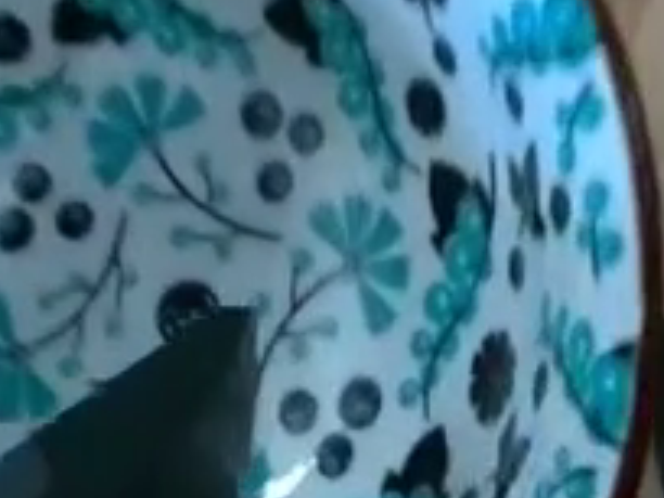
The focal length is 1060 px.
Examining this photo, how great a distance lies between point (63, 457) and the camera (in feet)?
0.236

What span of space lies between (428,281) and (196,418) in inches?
1.85

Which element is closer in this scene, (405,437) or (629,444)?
(629,444)

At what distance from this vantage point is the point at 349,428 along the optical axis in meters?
0.127

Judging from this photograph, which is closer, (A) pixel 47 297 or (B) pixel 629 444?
(B) pixel 629 444

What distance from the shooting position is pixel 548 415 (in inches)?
3.20

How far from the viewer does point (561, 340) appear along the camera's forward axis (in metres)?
0.081

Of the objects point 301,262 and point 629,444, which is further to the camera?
point 301,262

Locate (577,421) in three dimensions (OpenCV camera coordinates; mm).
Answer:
(18, 12, 76)

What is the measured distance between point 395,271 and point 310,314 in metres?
0.013

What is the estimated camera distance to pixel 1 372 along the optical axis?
0.141 meters

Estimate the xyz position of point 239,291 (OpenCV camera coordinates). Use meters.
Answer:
(-0.012, 0.005, 0.135)

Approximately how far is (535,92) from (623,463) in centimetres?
3.0

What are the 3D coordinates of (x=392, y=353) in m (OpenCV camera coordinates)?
(0.007, 0.012, 0.126)

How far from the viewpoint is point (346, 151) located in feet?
0.416

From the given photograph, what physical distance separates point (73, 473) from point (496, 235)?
5.0cm

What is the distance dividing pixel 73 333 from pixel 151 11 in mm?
43

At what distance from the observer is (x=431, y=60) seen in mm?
110

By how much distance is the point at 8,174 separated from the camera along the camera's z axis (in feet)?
0.465

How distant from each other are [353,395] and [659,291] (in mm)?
60

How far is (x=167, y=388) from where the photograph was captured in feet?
0.277
